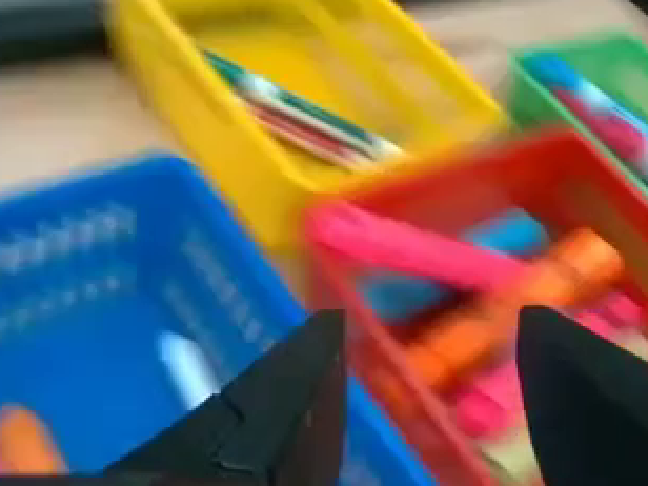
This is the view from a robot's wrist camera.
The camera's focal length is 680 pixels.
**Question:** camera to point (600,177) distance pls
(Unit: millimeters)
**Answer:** 284 mm

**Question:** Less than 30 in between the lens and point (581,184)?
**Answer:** Yes

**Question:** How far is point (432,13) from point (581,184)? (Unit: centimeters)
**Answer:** 19.3 cm

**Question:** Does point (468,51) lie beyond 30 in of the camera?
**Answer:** No

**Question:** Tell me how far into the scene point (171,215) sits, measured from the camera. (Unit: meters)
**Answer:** 0.215 m

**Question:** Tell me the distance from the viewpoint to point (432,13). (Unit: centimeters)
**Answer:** 43.3 cm

